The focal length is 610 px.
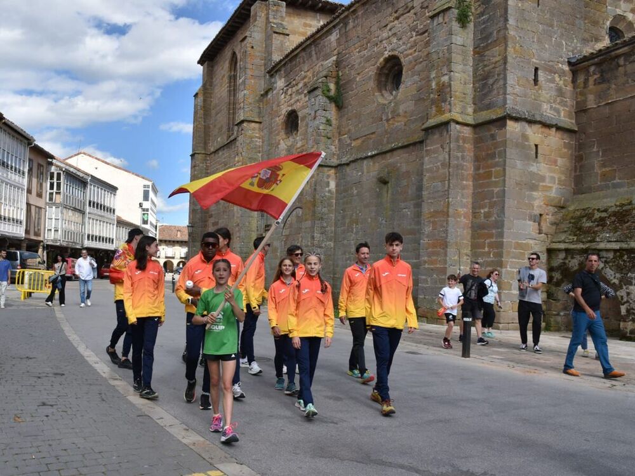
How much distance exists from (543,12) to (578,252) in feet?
20.2

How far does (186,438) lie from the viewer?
490 cm

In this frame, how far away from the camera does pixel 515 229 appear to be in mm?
14742

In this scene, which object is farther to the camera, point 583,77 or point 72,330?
point 583,77

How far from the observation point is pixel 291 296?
6.19m

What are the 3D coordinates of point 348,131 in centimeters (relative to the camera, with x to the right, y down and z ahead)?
(109, -371, 2127)

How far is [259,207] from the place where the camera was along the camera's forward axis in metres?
6.49

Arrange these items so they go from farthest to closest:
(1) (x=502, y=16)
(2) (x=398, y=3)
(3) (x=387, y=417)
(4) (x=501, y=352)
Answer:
(2) (x=398, y=3)
(1) (x=502, y=16)
(4) (x=501, y=352)
(3) (x=387, y=417)

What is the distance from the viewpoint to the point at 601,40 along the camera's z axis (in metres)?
16.8

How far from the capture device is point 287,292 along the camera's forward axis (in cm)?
652

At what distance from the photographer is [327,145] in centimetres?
2178

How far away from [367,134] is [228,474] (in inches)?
666

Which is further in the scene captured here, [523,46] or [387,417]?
[523,46]

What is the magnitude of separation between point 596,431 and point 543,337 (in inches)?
335

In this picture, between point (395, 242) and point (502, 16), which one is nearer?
point (395, 242)

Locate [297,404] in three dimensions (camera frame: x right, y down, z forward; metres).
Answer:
(-0.20, 1.68, 6.20)

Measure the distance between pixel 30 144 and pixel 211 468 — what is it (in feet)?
158

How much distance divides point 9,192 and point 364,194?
32.8 metres

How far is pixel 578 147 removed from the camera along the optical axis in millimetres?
15805

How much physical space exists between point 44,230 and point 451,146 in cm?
4623

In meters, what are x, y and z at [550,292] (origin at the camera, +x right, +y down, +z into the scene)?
(5.72, 1.33, 15.04)

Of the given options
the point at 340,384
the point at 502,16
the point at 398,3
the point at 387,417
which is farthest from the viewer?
the point at 398,3

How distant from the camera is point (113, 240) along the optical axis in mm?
73188
